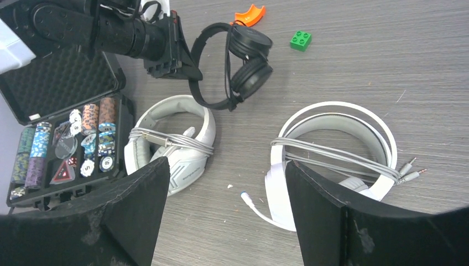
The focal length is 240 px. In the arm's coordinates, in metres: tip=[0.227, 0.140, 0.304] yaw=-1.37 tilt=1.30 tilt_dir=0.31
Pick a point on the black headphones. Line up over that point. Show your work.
Black headphones: pixel (248, 44)
Where the gripper would land: (279, 204)
Error right in the picture: about -0.018 m
Error up in the picture: about 0.227 m
Picture right, in the arm's axes = (cos(yaw), sin(yaw)) = (cos(-1.37), sin(-1.37)) = (0.199, -0.980)
Picture up, in the arm's axes = (-sin(yaw), cos(yaw)) = (0.980, 0.199)
Move = error right * picture right + error up * picture up = -0.018 * (0.199, -0.980) + 0.227 * (0.980, 0.199) = (0.219, 0.063) m
Goal = tip + move = (0.227, 0.140) + (0.219, 0.063) = (0.446, 0.203) m
Length of the move = sqrt(0.219^2 + 0.063^2) = 0.228 m
Lined up before the move (within 0.02 m)? 0.228 >= 0.02, so no
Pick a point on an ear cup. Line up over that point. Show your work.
Ear cup: pixel (253, 74)
Where the gripper would land: (279, 204)
Error right in the picture: about -0.020 m
Error up in the picture: about 0.192 m
Picture right, in the arm's axes = (cos(yaw), sin(yaw)) = (cos(-1.37), sin(-1.37)) = (0.199, -0.980)
Picture up, in the arm's axes = (-sin(yaw), cos(yaw)) = (0.980, 0.199)
Move = error right * picture right + error up * picture up = -0.020 * (0.199, -0.980) + 0.192 * (0.980, 0.199) = (0.184, 0.058) m
Goal = tip + move = (0.227, 0.140) + (0.184, 0.058) = (0.411, 0.198) m
Length of the move = sqrt(0.184^2 + 0.058^2) = 0.193 m
Lined up before the move (within 0.02 m)? 0.193 >= 0.02, so no
